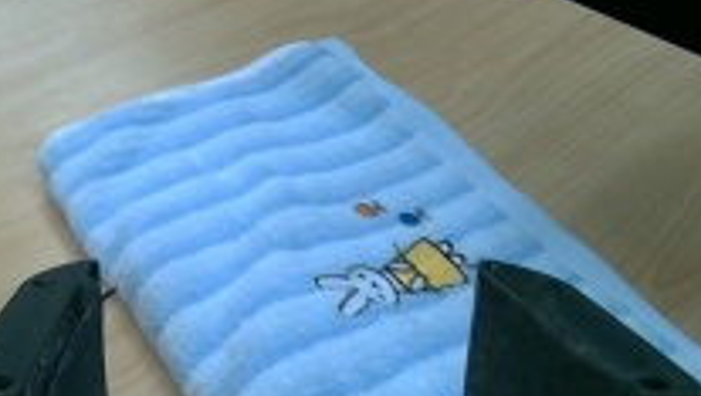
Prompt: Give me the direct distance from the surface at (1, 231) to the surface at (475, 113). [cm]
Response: roughly 21.9 cm

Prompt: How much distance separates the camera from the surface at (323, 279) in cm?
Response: roughly 24.0 cm

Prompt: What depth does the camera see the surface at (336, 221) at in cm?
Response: roughly 26.8 cm

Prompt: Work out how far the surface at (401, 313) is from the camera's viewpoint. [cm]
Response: roughly 24.1 cm

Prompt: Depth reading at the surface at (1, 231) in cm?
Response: roughly 25.7 cm

